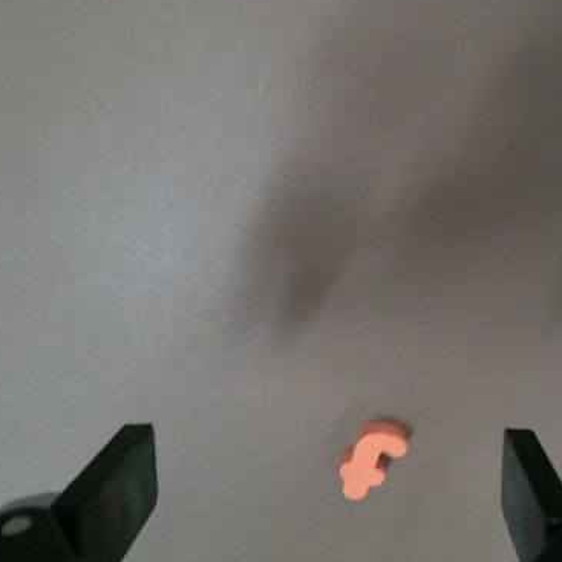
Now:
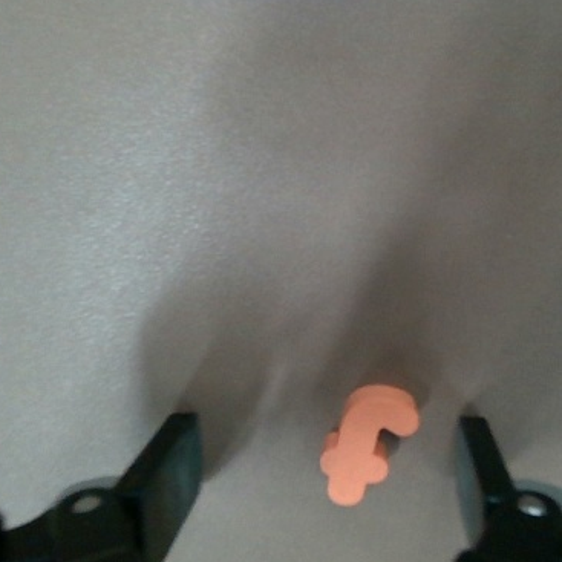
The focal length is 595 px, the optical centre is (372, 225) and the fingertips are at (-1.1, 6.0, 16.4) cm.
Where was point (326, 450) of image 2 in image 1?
[342, 464]
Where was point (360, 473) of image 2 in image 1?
[364, 480]
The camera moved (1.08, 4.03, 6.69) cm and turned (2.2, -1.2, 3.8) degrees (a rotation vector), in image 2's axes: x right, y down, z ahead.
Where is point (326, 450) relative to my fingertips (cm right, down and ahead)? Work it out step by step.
Match in image 1: (342, 464)
Lens distortion: small
With the camera's turn undone = (342, 464) rotated by (-2.2, 1.2, -3.8) degrees = (371, 492)
Disparity in x = 371 - 326 = 45 px
Pixels from centre = 371 - 372 = -1 px
Depth = (focal length × move right - pixels from centre × move ahead) / disparity = (595 × 1.08 - (-1) × 6.69) / 45 = (642.6 - (-6.69)) / 45 = 649.29 / 45 = 14.4 cm
Right of the camera = (x - centre x) × depth / focal length = (326 - 372) × 14.4 / 595 = -1.1 cm
Down from the camera = (y - centre y) × depth / focal length = (450 - 225) × 14.4 / 595 = 5.4 cm
Offset = (right, down, depth) - fingertips = (-1.1, 5.4, 14.4) - (-1.1, 6.0, 16.4) = (0.0, -0.6, -2.0) cm
If I closed now, would that point be between the fingertips? yes
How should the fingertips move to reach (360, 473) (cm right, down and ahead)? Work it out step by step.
Match in image 1: (364, 480)
Lens distortion: small
With the camera's turn undone = (364, 480) rotated by (-2.2, 1.2, -3.8) degrees = (394, 507)
Disparity in x = 394 - 360 = 34 px
Pixels from centre = 394 - 372 = 22 px
Depth = (focal length × move right - pixels from centre × move ahead) / disparity = (595 × 1.08 - 22 × 6.69) / 34 = (642.6 - 147.18) / 34 = 495.42 / 34 = 14.6 cm
Right of the camera = (x - centre x) × depth / focal length = (360 - 372) × 14.6 / 595 = -0.3 cm
Down from the camera = (y - centre y) × depth / focal length = (473 - 225) × 14.6 / 595 = 6.1 cm
Offset = (right, down, depth) - fingertips = (-0.3, 6.1, 14.6) - (-1.1, 6.0, 16.4) = (0.8, 0.1, -1.8) cm
If I closed now, would that point be between the fingertips? yes
